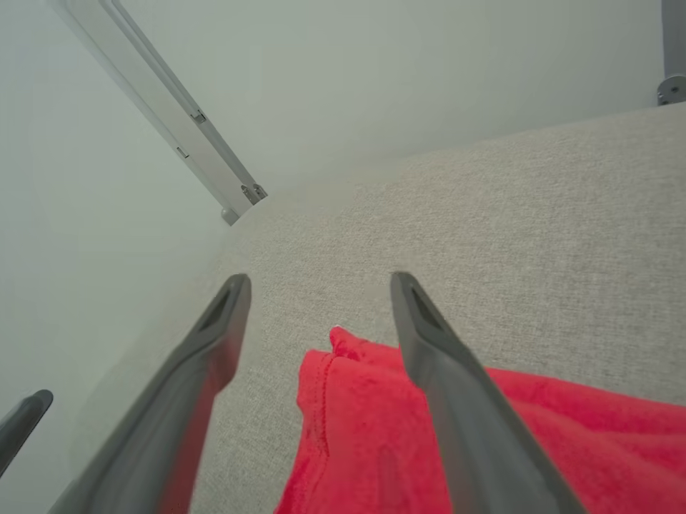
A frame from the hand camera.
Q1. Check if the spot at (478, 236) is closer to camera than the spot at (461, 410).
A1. no

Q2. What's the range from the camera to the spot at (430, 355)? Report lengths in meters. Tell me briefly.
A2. 0.08 m, roughly.

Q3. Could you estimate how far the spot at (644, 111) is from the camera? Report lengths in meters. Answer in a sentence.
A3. The camera is 0.31 m from the spot at (644, 111).

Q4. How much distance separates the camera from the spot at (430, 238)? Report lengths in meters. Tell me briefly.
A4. Depth: 0.29 m.

